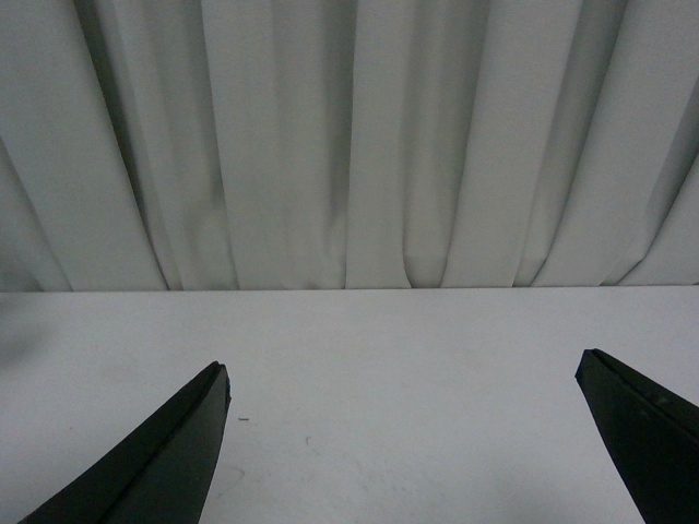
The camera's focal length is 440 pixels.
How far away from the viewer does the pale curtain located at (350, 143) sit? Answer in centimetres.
About 49.3 cm.
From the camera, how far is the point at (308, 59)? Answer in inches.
About 16.9 in.
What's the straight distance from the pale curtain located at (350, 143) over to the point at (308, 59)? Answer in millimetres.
About 100 mm.
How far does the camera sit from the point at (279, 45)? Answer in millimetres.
About 418 mm.
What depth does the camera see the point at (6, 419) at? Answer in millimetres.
About 421 mm.
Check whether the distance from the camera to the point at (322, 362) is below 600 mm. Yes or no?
Yes.
